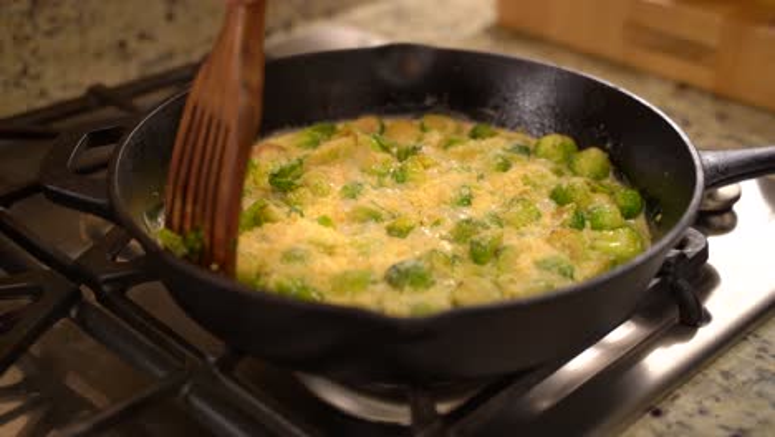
the food in pan at (429, 214) longest dimension ... 26.8 centimeters
the food in pan at (429, 214)–the brussels sprout at (409, 275) distance ... 9.7 centimeters
length estimate for the skillet rim at (451, 312) ... 26.4 centimeters
closer to viewer the brussels sprout at (409, 275) vs the skillet rim at (451, 312) ... The skillet rim
